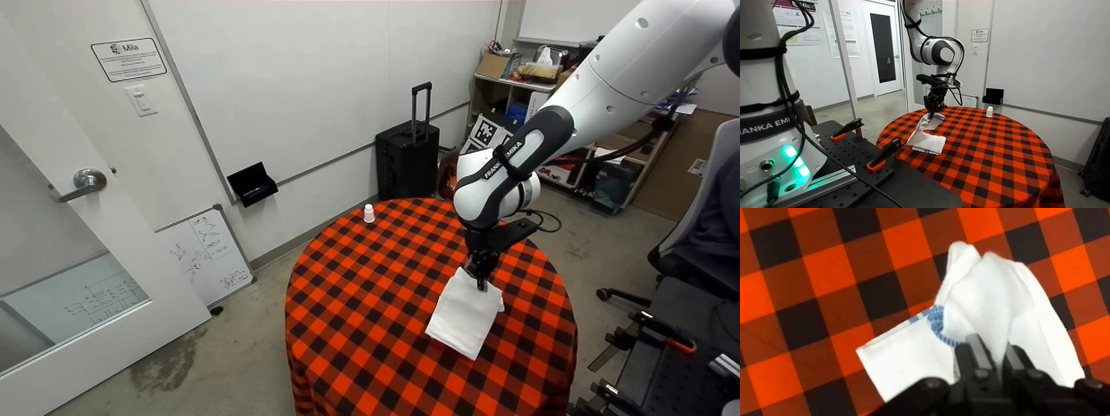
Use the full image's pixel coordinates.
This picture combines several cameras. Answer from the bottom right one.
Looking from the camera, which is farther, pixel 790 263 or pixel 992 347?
pixel 790 263

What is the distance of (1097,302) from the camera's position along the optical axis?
37.0cm

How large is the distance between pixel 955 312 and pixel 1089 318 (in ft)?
0.765

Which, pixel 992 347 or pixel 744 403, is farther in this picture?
pixel 744 403

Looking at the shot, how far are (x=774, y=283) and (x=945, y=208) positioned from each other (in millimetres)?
186

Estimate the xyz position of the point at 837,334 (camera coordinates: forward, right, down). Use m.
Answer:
(0.333, -0.085, 0.022)

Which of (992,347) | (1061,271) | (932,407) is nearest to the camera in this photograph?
(932,407)

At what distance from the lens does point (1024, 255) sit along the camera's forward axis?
1.191ft

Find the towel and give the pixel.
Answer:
(906, 360)

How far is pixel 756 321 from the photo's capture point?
324 mm

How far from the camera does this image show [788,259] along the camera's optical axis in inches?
13.06

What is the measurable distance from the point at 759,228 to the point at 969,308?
243 millimetres

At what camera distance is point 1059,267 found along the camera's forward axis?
14.45 inches

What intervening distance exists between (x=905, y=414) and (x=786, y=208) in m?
0.296

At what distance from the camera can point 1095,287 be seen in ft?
1.216

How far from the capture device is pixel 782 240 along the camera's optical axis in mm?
332

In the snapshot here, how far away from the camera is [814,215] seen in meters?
0.338

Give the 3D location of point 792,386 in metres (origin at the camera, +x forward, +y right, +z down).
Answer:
(0.325, -0.127, 0.072)
